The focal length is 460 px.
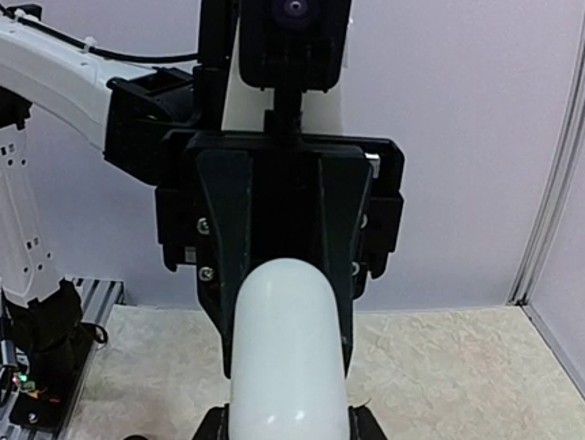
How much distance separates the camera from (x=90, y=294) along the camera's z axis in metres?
0.707

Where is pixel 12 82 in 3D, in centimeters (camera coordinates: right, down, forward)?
(-22.6, -10.8, 31.4)

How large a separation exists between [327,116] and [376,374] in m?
0.509

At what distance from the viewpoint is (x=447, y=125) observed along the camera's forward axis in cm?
65.6

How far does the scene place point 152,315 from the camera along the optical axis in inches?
26.96

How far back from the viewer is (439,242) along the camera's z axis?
2.463 feet

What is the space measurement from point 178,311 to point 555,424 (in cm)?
58.3

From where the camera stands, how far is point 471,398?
57.6 centimetres

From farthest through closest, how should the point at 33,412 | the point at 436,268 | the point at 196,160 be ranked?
the point at 436,268 > the point at 33,412 > the point at 196,160

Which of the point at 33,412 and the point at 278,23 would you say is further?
the point at 33,412

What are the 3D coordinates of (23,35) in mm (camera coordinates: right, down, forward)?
(-214, -143, 304)

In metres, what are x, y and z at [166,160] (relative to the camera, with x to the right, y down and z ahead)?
(-0.052, -0.024, 0.183)

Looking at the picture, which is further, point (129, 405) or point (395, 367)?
point (395, 367)

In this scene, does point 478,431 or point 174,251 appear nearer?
point 174,251

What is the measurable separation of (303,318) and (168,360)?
0.566 meters

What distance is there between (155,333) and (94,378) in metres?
0.121

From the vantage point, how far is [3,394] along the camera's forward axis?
48.6 cm

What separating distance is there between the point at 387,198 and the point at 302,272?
9.0 centimetres

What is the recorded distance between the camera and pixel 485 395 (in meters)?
0.581

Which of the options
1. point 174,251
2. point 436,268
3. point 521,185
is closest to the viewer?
point 174,251

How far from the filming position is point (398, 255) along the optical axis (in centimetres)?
75.6

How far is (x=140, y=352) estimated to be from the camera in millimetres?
613

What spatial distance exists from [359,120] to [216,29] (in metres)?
0.425
